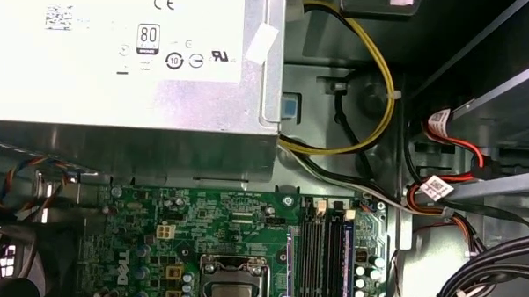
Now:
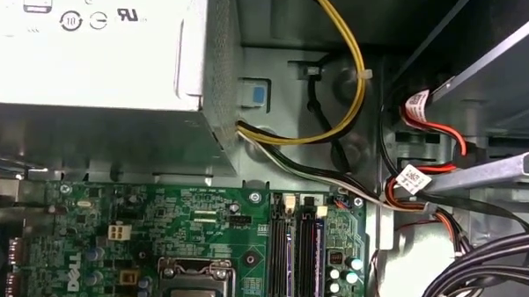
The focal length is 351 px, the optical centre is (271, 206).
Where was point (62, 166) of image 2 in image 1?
[111, 170]
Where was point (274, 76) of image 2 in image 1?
[304, 91]
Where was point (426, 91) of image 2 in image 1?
[447, 110]
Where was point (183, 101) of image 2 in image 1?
[265, 127]
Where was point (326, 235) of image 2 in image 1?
[354, 236]
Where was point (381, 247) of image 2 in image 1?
[401, 247]
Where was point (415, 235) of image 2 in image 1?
[431, 236]
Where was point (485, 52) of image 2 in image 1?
[503, 81]
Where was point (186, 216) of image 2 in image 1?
[225, 217]
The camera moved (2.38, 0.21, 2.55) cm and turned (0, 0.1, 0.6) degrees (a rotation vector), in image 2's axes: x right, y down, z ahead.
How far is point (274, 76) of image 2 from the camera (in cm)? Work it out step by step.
In image 1: (304, 91)
Lens distortion: small
Corrected for the turn = (304, 91) rotated by (0, -0.1, -0.6) degrees = (302, 91)
Parallax in x = 302 − 274 = 28 px
Pixels from centre = 302 − 271 = 31 px
Depth = (focal length × move right − pixels from centre × move ahead) ÷ parallax = (351 × 2.38 − 31 × 2.55) ÷ 28 = (835.38 − 79.05) ÷ 28 = 756.33 ÷ 28 = 27.0 cm
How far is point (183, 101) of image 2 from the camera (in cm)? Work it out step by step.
In image 1: (265, 127)
Lens distortion: small
Corrected for the turn = (265, 127) rotated by (0, -0.1, -0.6) degrees = (264, 127)
Parallax in x = 264 − 183 = 81 px
Pixels from centre = 264 − 271 = -7 px
Depth = (focal length × move right − pixels from centre × move ahead) ÷ parallax = (351 × 2.38 − (-7) × 2.55) ÷ 81 = (835.38 − (-17.85)) ÷ 81 = 853.23 ÷ 81 = 10.5 cm
